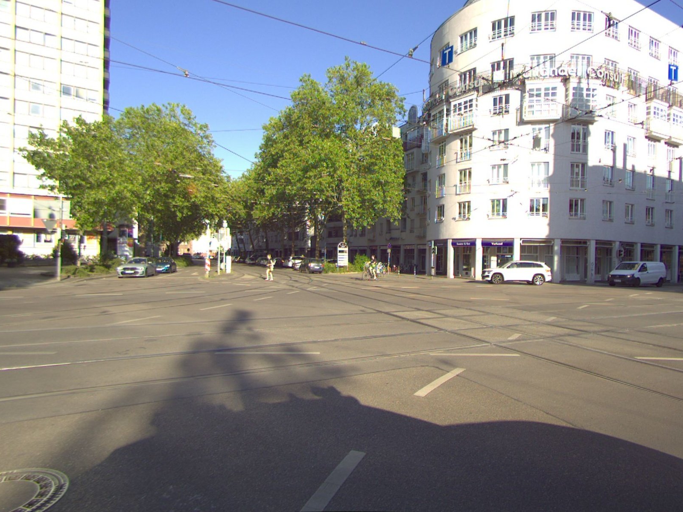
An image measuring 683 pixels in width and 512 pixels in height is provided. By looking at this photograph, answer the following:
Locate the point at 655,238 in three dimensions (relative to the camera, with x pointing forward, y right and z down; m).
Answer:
(37.91, 28.70, -1.52)

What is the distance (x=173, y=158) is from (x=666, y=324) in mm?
41428

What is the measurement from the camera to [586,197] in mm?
33415

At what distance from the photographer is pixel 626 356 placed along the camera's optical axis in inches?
258

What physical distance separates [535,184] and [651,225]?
44.4 ft

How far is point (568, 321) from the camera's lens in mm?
9845

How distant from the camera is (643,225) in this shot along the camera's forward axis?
1453 inches

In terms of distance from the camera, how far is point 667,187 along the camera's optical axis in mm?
38825

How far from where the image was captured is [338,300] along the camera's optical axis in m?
13.4

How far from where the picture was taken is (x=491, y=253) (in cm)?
3773

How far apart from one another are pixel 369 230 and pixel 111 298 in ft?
171

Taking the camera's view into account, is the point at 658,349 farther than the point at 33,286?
No

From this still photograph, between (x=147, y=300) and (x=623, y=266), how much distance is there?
3185cm

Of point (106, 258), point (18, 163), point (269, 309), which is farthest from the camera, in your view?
point (18, 163)

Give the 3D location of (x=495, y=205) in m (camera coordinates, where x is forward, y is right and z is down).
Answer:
(35.07, 12.92, -4.09)

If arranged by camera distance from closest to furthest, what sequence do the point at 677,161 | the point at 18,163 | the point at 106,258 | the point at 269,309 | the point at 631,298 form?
the point at 269,309 < the point at 631,298 < the point at 106,258 < the point at 677,161 < the point at 18,163

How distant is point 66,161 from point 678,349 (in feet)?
99.5

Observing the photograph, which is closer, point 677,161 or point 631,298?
point 631,298

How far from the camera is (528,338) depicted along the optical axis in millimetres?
7790

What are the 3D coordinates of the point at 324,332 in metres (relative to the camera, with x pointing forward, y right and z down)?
(8.09, -0.32, 1.41)

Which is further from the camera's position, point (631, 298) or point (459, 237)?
point (459, 237)

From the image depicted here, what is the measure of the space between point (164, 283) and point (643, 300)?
19273mm

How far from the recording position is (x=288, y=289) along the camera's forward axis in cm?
1699
